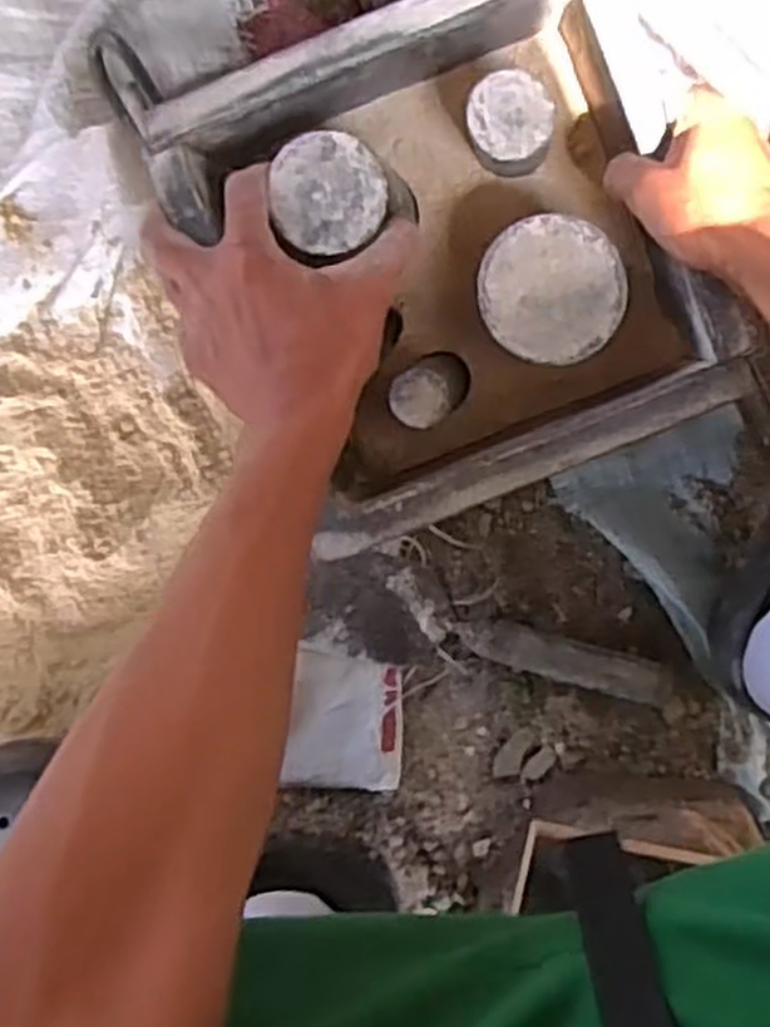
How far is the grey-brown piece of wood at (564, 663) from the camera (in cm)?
62.9
